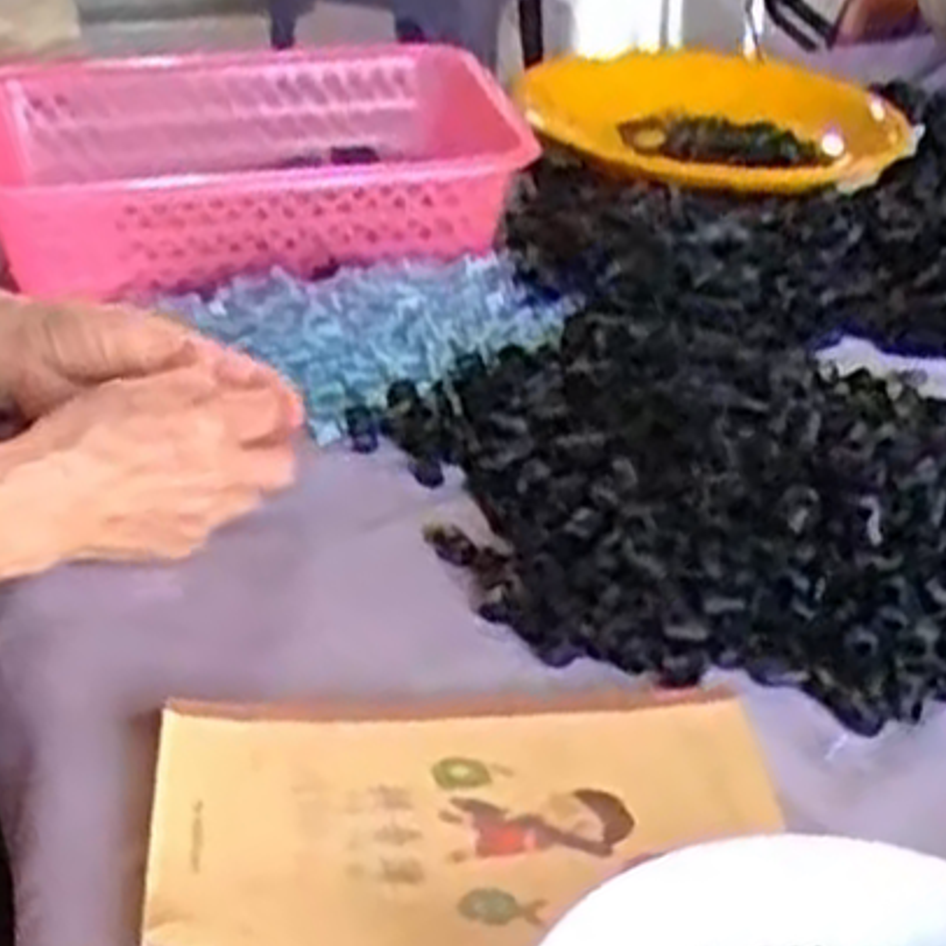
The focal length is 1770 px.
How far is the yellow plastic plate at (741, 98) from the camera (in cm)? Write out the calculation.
Edge pixels: (516, 95), (919, 137)
Physical size ~ 24.4 cm
Size in the image = sqrt((919 - 516)**2 + (137 - 95)**2) = 405 px
Depth = focal length * physical size / size in the image = 1770 * 24.4 / 405 = 106.6 cm
